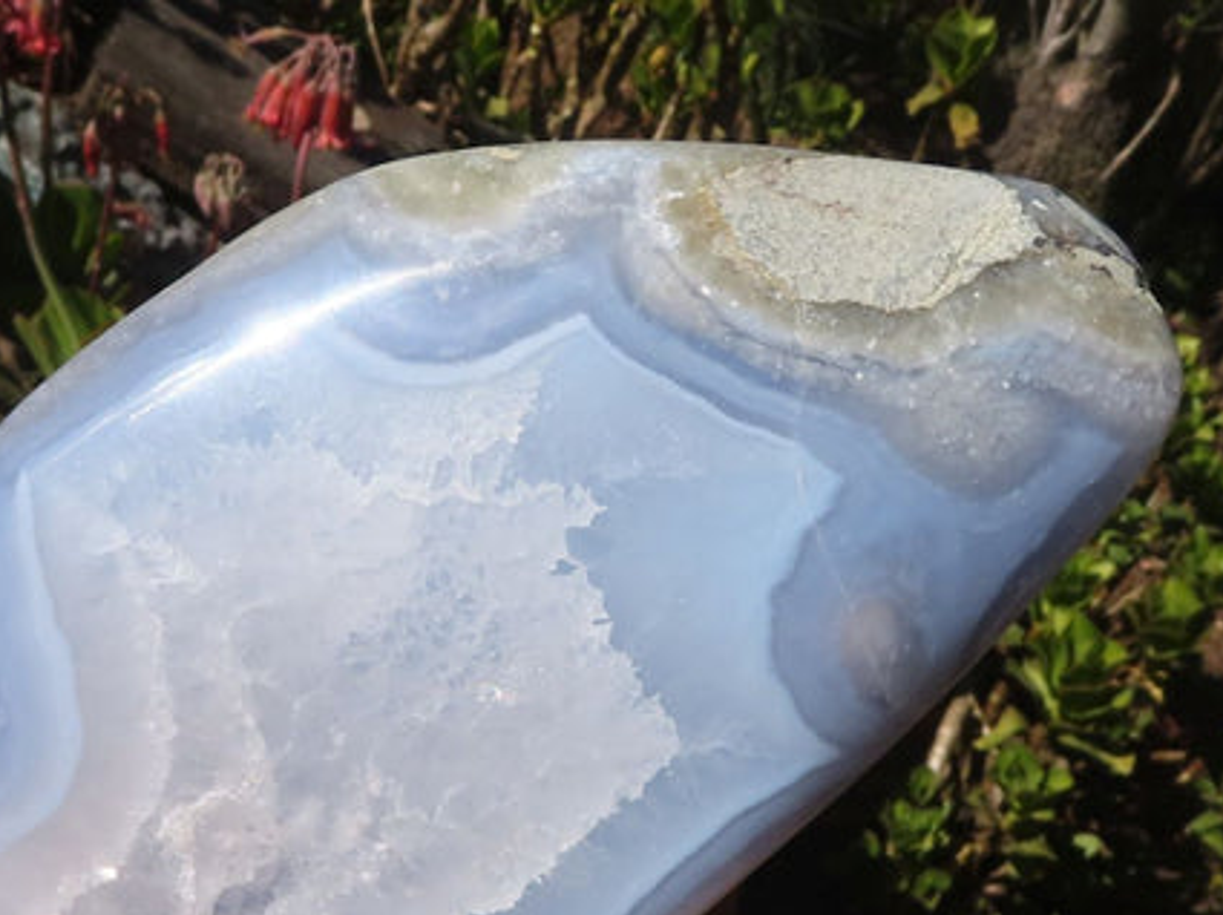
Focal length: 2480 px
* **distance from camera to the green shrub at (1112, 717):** 128.5 centimeters
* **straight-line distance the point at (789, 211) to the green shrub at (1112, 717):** 66.2 centimeters
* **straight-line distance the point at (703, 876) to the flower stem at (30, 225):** 45.1 centimeters
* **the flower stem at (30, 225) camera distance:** 100.3 centimeters
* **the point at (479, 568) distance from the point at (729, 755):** 8.8 centimeters
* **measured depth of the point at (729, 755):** 69.4 centimeters
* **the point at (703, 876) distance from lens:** 70.4 centimeters
